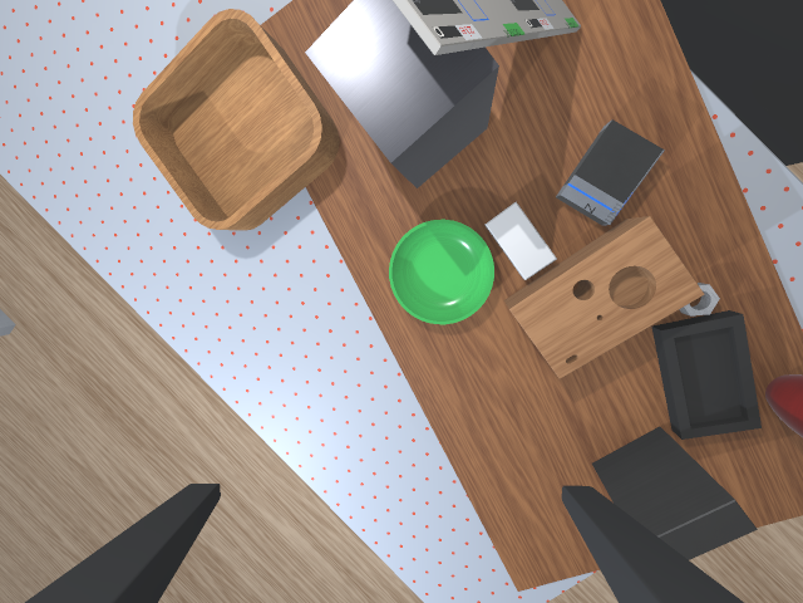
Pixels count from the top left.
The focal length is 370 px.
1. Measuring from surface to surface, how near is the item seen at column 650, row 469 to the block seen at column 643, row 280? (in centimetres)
11
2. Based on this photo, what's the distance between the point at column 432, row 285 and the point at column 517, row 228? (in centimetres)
9
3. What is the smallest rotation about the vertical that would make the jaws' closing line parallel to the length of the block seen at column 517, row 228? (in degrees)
52
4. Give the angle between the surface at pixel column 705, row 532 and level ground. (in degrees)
0
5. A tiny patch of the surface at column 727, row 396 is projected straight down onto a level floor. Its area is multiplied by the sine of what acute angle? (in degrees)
90
